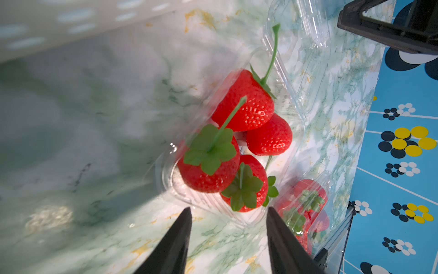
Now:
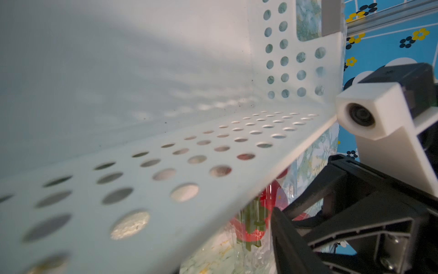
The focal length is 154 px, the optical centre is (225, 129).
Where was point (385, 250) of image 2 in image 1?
out of view
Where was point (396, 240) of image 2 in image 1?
out of view
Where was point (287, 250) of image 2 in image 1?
on the gripper
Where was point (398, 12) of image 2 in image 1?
out of view
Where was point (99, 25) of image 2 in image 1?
out of view
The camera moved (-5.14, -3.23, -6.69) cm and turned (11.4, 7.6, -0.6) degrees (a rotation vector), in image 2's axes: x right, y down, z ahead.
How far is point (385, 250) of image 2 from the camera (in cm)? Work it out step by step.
Same point in image 1: out of view, so can't triangulate
Depth by eye ≈ 10.5 cm
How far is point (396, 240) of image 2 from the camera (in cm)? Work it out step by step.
Same point in image 1: out of view, so can't triangulate
Depth by eye ≈ 9.9 cm
